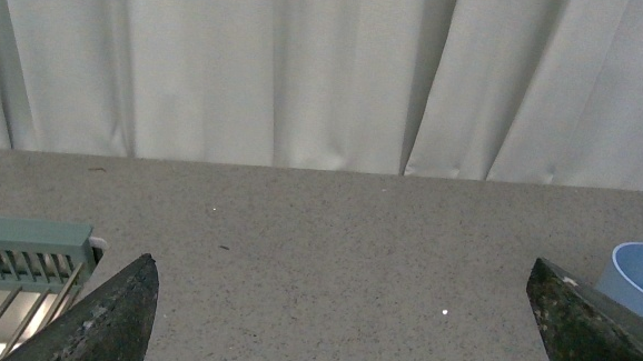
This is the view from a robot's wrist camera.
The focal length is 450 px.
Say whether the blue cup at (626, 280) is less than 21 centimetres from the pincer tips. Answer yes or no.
No.
